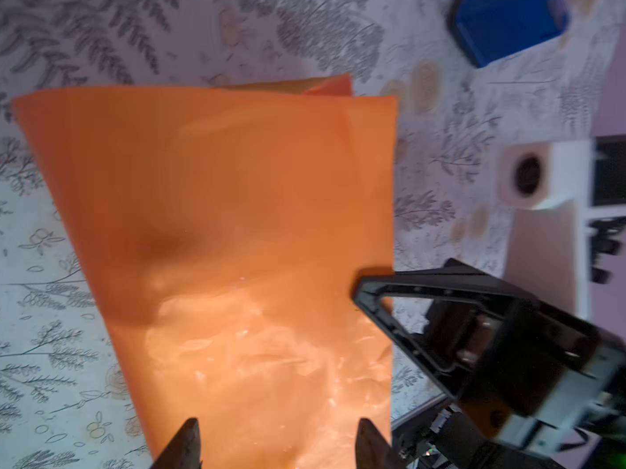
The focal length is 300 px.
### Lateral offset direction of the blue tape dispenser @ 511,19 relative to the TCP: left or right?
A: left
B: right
B: right

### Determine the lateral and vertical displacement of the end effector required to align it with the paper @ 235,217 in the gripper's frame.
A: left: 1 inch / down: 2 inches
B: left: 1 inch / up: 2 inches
B: left: 1 inch / up: 2 inches

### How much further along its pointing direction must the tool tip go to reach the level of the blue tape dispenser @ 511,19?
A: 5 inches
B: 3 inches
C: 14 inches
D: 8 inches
D: 8 inches

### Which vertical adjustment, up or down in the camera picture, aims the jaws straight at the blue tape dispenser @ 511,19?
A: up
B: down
A: up

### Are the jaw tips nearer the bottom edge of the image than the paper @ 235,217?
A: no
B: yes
B: yes

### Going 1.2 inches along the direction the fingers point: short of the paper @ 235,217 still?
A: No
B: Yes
B: Yes

